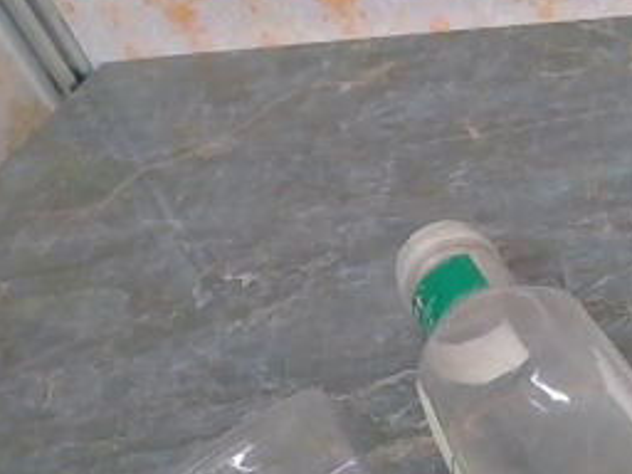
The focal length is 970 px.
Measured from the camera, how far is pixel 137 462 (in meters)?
0.408

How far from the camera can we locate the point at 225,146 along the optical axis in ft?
1.951

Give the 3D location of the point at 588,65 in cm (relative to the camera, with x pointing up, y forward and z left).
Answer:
(8.8, 50.3, -14.1)

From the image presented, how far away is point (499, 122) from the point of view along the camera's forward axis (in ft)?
1.630

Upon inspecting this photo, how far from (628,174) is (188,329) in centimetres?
21.6

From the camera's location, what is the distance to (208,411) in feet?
1.360

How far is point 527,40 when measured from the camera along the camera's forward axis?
1.796 ft

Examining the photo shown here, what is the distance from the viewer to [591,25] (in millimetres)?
532

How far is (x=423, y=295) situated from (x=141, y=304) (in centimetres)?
19.7

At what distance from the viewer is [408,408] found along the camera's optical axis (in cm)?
36.9

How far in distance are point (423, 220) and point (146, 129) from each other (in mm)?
266

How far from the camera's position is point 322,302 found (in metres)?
0.441

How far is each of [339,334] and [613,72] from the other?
7.87 inches

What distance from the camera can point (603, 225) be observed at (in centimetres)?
40.5

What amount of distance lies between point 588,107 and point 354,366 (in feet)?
0.599

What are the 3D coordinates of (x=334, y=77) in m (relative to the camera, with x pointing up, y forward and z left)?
(0.096, 0.607, -0.012)

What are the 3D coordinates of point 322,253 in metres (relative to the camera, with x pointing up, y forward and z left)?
(-0.008, 0.471, -0.004)

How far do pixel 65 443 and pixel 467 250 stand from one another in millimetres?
208
